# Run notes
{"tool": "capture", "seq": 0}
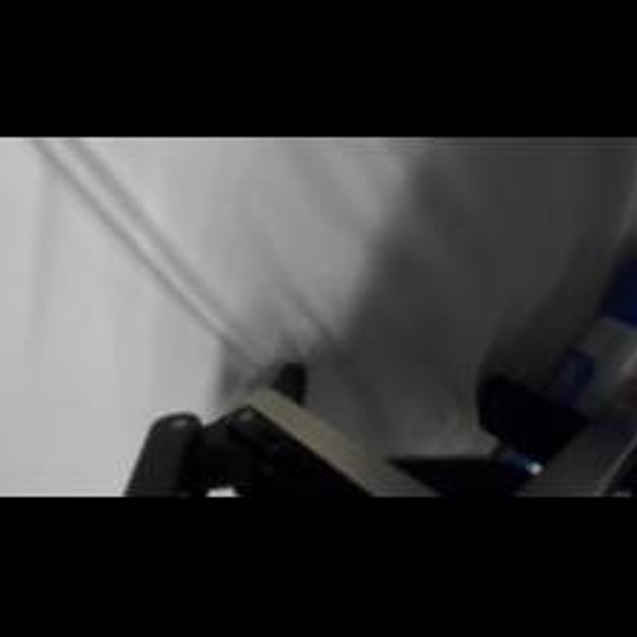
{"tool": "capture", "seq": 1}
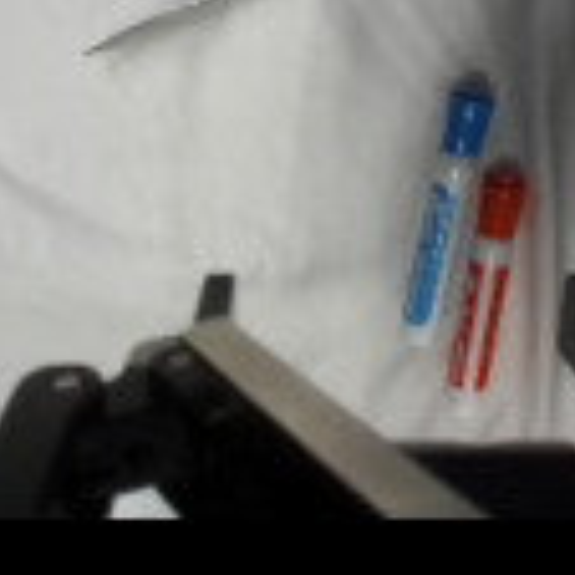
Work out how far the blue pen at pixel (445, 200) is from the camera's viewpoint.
~10.6 inches
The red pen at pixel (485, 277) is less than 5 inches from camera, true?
nope
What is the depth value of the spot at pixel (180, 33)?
~10.4 inches
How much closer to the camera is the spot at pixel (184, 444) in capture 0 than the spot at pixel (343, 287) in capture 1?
8.5 inches
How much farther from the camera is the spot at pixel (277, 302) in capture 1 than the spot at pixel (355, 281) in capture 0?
7.4 inches
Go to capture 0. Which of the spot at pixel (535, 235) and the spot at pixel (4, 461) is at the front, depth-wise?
the spot at pixel (535, 235)
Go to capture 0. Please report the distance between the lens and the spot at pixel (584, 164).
~4.4 inches
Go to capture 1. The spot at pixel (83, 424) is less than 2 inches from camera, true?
nope
